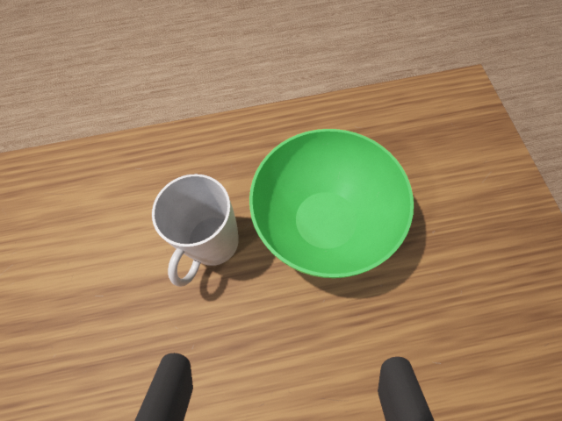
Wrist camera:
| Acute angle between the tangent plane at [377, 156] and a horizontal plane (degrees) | 74° |
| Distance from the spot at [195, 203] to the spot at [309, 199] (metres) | 0.163 meters |
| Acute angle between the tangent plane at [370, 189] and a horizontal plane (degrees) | 47° |
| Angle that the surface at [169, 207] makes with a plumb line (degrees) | 2° |
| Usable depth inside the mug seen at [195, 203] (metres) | 0.113 meters |
